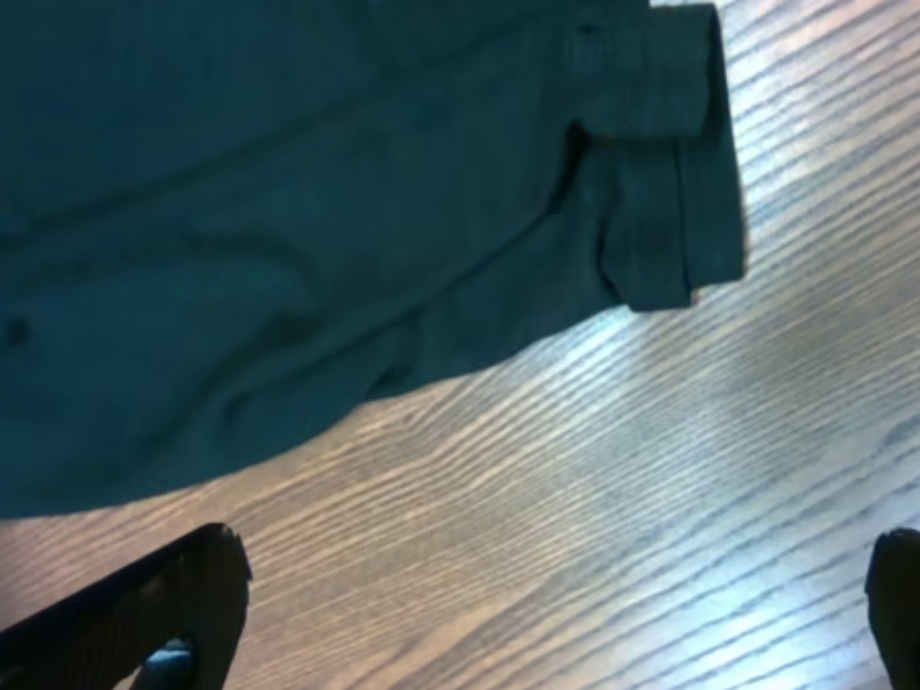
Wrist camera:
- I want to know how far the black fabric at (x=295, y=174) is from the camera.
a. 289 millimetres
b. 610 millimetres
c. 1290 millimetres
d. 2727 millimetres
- a.
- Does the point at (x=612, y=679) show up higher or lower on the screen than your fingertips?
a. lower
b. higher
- a.
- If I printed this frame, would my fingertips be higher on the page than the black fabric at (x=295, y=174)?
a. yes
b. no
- b.
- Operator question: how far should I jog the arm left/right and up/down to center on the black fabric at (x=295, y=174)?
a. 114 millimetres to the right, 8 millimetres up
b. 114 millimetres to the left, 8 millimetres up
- b.
